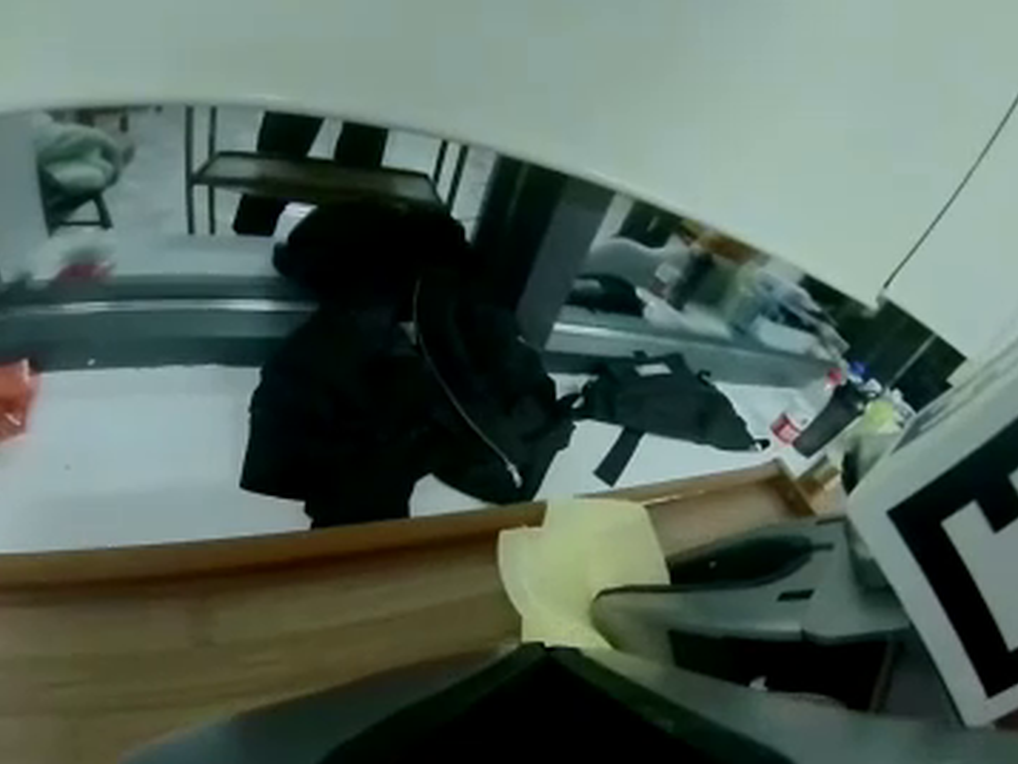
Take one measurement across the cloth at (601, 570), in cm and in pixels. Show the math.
Real size ≈ 6.8 cm
Endpoints: (510, 601), (662, 551)
Apparent size = √((662 − 510)² + (601 − 551)²) = 160 px
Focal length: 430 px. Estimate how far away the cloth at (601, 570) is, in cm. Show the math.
Depth = focal length × real size / apparent size = 430 × 6.8 / 160 = 18.3 cm
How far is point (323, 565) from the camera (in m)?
0.156
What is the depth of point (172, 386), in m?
0.467
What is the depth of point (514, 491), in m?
0.552
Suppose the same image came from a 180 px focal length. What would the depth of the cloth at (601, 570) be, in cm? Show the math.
Depth = focal length × real size / apparent size = 180 × 6.8 / 160 = 7.7 cm
